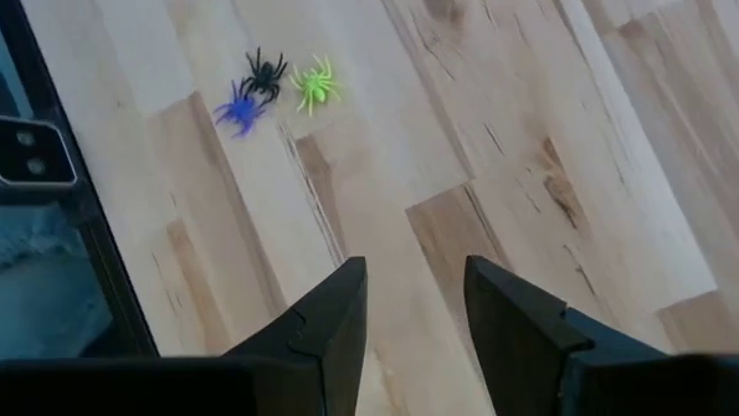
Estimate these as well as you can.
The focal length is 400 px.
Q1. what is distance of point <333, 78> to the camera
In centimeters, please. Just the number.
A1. 23.9

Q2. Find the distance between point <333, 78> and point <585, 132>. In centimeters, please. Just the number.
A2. 14.4

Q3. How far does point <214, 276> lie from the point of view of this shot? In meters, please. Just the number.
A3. 0.257

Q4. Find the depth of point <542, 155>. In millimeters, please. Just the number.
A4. 217

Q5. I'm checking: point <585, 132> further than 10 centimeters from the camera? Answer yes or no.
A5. Yes

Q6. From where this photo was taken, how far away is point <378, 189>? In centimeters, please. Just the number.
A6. 23.5

